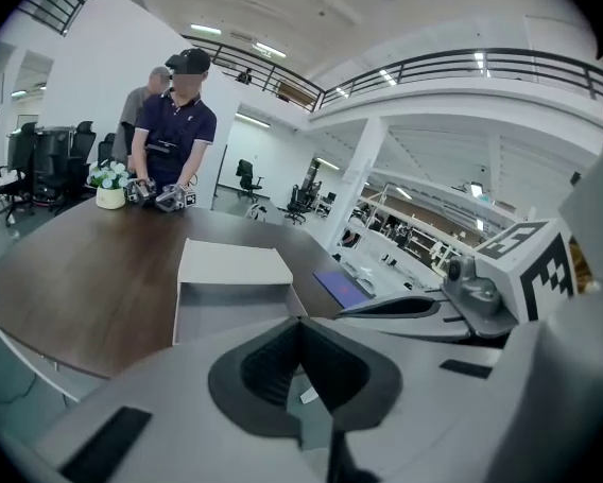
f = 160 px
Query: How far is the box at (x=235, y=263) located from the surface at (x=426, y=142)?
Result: approx. 3731mm
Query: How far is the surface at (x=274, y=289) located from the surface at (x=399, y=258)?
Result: approx. 1746mm
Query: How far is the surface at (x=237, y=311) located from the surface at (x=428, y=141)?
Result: approx. 3737mm
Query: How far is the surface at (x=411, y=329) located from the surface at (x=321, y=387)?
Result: approx. 70mm
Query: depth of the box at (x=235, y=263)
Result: approx. 348mm
